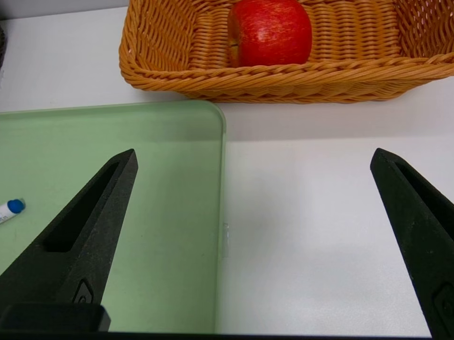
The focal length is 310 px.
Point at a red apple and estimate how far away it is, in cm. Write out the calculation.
Position in the image: (269, 32)
Edge pixels: (227, 33), (311, 33)
Span in the image = 311 - 227 = 84 px
Real span: about 7.5 cm
Distance = focal length * real span / span in the image = 310 * 7.5 / 84 = 27.7 cm
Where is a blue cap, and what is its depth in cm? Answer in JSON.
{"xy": [15, 206], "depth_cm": 31.7}
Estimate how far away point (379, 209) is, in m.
0.272
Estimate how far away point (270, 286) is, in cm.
26.3
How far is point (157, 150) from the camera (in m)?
0.327
